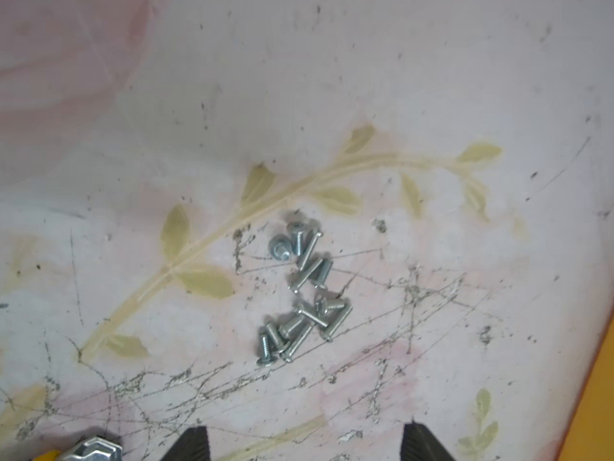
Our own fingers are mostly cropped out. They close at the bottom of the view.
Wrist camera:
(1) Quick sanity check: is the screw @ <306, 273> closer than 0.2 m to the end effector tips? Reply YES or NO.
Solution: YES.
